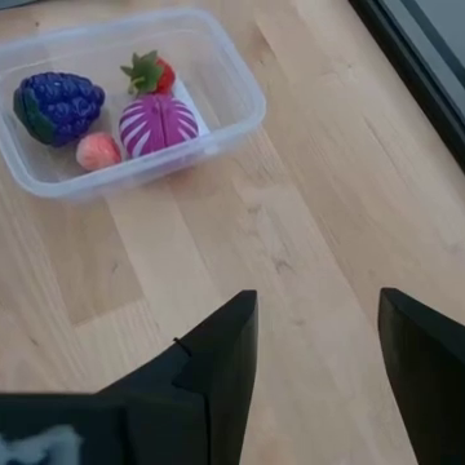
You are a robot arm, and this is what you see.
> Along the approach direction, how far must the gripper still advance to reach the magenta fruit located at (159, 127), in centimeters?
Roughly 20.2 centimeters ahead of the tips.
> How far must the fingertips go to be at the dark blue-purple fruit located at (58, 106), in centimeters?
The gap is 25.1 centimeters.
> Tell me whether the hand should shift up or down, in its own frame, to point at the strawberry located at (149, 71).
To aim directly at the strawberry located at (149, 71), the end effector must shift, in its own frame, up.
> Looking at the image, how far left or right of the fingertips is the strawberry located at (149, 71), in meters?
0.109 meters to the left, roughly.
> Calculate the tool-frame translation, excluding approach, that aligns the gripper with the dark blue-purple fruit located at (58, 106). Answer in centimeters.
Go 15.6 centimeters to the left and 3.9 centimeters up.
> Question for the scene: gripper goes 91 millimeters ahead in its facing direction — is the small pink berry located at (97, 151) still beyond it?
Yes
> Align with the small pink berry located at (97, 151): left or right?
Left.
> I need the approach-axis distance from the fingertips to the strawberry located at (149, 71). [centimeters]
Something like 24.7 centimeters.
